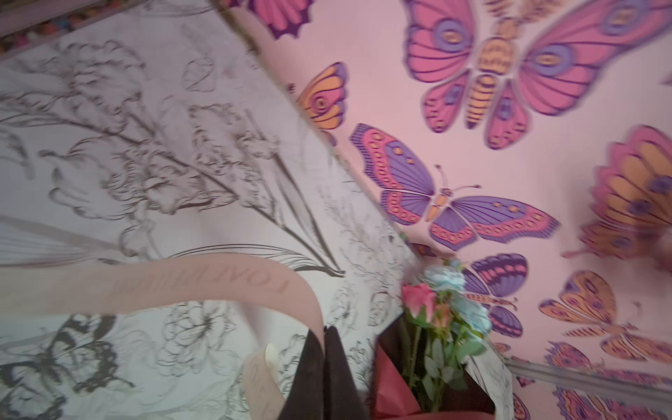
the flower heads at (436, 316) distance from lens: 0.409 m
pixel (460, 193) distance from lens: 0.367 m
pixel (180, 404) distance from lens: 0.180 m
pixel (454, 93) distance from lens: 0.271 m
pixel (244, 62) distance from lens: 0.278 m
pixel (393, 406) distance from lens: 0.298 m
